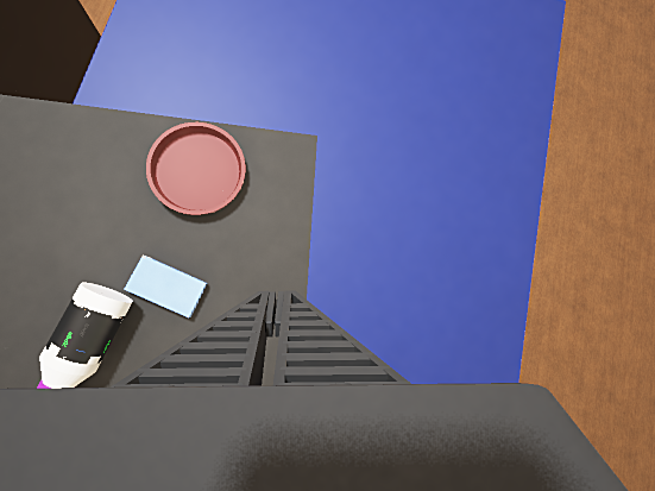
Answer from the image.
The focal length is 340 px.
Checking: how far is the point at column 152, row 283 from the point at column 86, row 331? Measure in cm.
7 centimeters.
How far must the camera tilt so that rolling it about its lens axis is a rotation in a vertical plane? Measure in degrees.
76°.
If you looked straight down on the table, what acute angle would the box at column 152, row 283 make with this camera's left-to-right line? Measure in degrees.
24°.
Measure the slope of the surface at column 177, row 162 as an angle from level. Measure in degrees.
0°.
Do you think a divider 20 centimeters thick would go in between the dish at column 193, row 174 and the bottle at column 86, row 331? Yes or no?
No.
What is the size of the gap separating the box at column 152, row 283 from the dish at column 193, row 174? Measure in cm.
6 centimeters.
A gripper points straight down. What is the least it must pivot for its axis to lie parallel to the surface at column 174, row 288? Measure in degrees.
90°.
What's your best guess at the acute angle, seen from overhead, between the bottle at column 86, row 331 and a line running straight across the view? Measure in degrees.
67°.
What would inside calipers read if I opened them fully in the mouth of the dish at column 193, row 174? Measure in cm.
10 centimeters.
